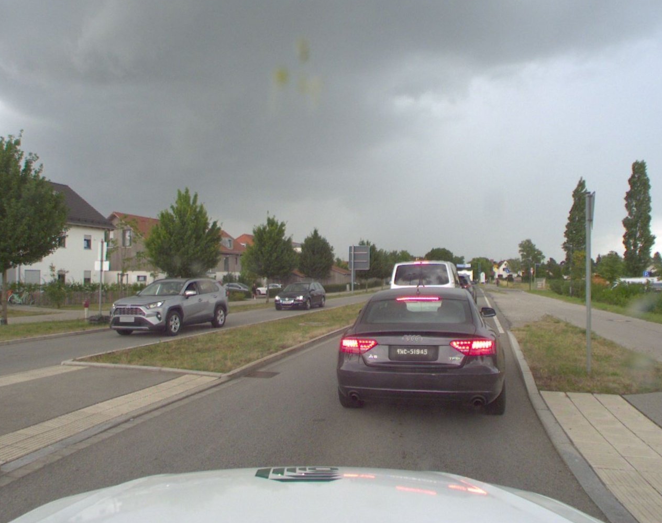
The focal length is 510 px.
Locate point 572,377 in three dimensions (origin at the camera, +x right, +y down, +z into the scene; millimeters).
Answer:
(3277, 1591, 7291)

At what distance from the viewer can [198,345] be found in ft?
35.3

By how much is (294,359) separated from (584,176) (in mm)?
74894

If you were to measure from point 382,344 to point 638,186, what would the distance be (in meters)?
78.2

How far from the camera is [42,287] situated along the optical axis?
102ft

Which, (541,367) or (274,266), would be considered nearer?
(541,367)

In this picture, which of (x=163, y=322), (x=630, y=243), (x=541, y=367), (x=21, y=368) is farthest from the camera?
(x=630, y=243)

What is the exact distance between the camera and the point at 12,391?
6.56 m

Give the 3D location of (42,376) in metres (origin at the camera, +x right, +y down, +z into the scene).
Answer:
(-4.71, 1.83, 7.79)

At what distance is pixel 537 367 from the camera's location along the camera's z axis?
8053mm

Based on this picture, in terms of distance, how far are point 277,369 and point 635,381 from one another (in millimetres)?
5233

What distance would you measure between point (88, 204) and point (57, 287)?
15.5 metres

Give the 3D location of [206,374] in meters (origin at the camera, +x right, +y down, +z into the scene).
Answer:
(-2.04, 1.78, 7.92)

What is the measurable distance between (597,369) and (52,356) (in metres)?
10.1

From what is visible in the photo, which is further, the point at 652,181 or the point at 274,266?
the point at 652,181

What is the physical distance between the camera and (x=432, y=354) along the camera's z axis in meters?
5.06

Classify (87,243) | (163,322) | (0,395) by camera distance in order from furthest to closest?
(87,243)
(163,322)
(0,395)

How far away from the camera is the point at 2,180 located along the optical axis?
16466 mm

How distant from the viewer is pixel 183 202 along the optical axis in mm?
28703

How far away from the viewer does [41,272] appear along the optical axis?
3548 cm

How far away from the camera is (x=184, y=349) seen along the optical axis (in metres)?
10.5

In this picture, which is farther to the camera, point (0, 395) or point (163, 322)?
point (163, 322)

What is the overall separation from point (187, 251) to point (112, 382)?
20.5 meters
